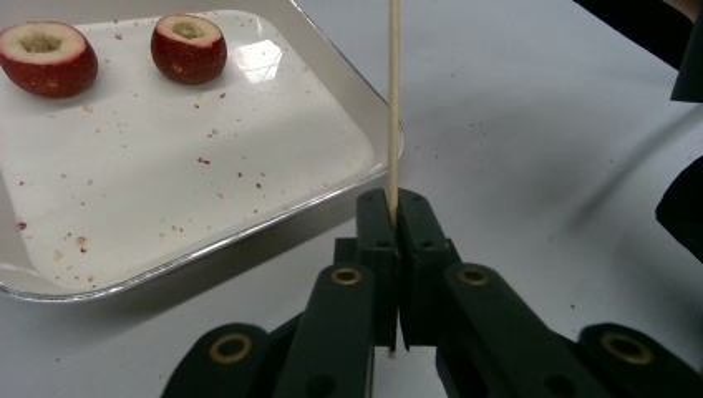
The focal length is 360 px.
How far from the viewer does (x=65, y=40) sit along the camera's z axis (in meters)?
0.14

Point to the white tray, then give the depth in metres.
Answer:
(166,191), 0.133 metres

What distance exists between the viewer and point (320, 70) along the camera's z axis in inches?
7.44

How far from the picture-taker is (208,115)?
157 mm

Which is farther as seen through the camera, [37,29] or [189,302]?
[37,29]

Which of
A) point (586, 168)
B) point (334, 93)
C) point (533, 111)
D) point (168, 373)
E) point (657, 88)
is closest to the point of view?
point (168, 373)

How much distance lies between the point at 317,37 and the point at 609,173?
18.8 cm

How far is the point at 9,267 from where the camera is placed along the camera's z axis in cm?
10.1

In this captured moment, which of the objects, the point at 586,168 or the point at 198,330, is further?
the point at 586,168

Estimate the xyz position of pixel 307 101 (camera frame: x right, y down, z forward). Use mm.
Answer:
(-22, -48, 179)

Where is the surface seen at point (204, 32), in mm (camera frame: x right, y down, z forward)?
(-66, -75, 160)

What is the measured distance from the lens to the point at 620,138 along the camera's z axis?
0.24 metres

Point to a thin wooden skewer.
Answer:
[393, 100]

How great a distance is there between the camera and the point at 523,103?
235 mm

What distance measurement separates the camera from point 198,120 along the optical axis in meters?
0.15

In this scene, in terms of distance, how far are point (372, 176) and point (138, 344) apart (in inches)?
3.77

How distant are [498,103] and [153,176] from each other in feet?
0.65

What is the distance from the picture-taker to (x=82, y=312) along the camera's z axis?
107 mm

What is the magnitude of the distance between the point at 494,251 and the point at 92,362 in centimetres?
15.1
